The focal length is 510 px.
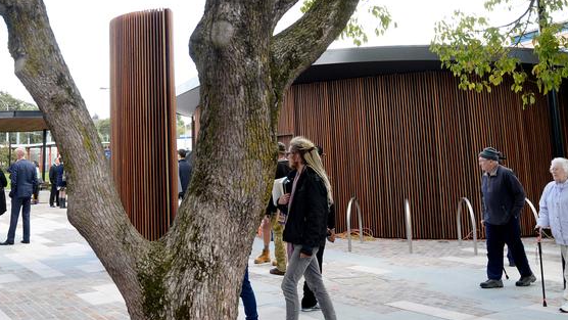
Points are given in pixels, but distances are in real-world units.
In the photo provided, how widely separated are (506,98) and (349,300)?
7.66 metres

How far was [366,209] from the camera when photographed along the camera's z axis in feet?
40.2

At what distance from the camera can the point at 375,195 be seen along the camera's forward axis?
12.1m

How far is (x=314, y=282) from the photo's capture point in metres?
4.51

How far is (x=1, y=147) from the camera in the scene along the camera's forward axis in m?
49.9

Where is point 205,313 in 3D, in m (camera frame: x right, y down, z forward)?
(-0.44, 0.87, 2.87)

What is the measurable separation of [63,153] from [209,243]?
1.00 meters

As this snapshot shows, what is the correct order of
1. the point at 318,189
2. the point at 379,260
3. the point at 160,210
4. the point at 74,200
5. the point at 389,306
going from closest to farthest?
1. the point at 74,200
2. the point at 318,189
3. the point at 389,306
4. the point at 160,210
5. the point at 379,260

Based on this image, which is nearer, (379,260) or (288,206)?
(288,206)

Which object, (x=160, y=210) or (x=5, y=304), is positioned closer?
(x=5, y=304)

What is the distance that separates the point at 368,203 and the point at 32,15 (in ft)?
32.9

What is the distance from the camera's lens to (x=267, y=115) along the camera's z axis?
3063 millimetres

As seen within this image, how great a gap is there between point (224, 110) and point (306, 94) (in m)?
10.3

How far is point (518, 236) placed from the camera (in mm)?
6640

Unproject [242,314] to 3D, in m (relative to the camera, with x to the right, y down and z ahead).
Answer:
(-0.46, 1.73, 5.72)

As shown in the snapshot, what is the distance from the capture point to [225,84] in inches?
116

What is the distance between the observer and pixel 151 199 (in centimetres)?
724

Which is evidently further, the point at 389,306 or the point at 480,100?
the point at 480,100

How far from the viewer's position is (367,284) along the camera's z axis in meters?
7.06

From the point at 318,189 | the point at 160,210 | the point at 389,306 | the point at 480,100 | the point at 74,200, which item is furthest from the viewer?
the point at 480,100

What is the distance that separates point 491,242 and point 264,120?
480 centimetres

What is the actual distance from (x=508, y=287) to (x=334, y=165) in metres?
6.42

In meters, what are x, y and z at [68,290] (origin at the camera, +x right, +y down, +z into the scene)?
(-2.93, 1.78, 6.85)
